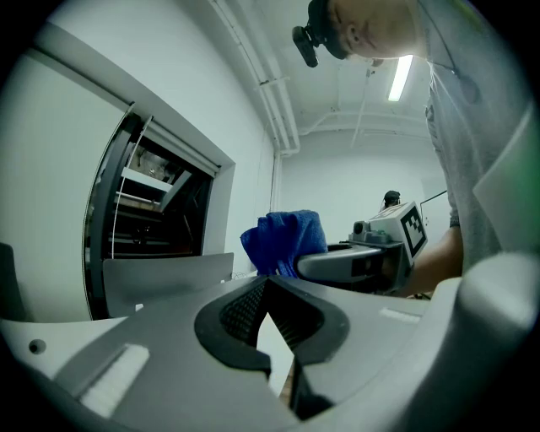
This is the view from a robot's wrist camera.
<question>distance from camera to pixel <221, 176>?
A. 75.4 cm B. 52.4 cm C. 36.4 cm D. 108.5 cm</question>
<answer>D</answer>
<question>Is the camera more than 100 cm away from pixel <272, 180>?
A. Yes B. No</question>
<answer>A</answer>
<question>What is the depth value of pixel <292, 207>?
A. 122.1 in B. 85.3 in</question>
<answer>B</answer>
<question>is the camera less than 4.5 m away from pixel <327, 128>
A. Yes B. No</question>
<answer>A</answer>
